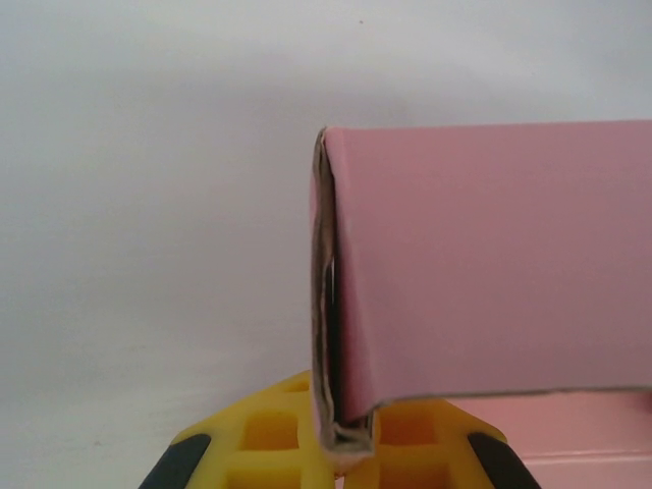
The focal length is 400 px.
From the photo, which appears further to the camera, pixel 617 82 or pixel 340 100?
pixel 617 82

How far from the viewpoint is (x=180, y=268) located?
7.51 inches

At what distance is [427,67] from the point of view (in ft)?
1.012

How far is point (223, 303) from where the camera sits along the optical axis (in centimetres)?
19.3

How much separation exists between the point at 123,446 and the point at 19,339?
60mm

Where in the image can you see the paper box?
(489, 265)

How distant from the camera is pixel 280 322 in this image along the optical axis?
0.200 metres

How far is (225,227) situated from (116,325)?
0.068 m

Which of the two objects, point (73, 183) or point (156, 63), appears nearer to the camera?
point (73, 183)

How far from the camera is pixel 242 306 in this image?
19.6cm

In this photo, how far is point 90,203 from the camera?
185 mm

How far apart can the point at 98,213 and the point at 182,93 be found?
8.4 cm

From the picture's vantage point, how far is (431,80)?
0.305 m

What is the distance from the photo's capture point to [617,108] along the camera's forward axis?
398 millimetres

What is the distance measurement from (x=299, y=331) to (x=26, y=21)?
210 mm

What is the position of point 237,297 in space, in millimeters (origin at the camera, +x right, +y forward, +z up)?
(-42, 196, -26)

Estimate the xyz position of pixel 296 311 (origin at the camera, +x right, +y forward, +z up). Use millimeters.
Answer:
(-13, 205, -34)
